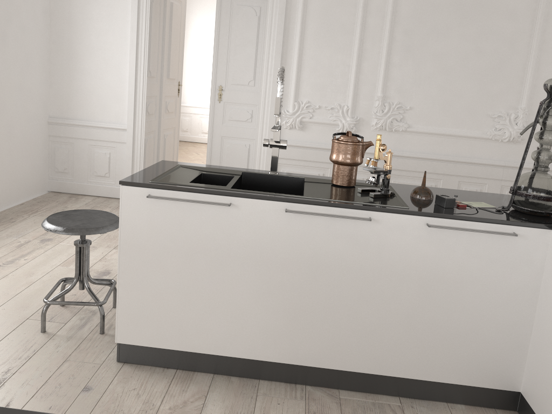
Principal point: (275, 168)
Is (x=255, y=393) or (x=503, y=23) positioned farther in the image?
(x=503, y=23)

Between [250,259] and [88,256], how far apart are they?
1019 millimetres

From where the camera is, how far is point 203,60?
10.1 meters

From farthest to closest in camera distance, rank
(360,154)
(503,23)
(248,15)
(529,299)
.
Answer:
(248,15)
(503,23)
(360,154)
(529,299)

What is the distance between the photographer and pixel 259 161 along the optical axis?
5.03 metres

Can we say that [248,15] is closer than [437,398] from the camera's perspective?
No

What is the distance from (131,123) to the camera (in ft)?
16.5

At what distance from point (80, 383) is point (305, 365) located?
1004mm

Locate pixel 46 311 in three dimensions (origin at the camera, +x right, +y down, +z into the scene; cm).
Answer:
(-119, 74, 246)

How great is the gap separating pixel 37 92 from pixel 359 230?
4.07 metres

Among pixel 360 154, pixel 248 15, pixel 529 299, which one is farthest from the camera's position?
pixel 248 15

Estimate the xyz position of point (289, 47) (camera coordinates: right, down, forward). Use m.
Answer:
(0.13, -1.23, 4.83)

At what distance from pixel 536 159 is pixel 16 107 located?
14.4 ft

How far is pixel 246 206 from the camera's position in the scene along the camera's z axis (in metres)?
2.10

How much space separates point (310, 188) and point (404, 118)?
2812 mm

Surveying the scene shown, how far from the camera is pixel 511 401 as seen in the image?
7.12 ft

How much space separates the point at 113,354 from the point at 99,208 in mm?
2691

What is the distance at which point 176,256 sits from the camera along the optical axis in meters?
2.16

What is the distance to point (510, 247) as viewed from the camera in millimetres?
2048

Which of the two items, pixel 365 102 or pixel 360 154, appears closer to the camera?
pixel 360 154

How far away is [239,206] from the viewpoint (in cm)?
210

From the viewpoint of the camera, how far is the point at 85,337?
2.46 metres

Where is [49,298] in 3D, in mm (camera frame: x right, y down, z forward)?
(-1348, 772, 2841)
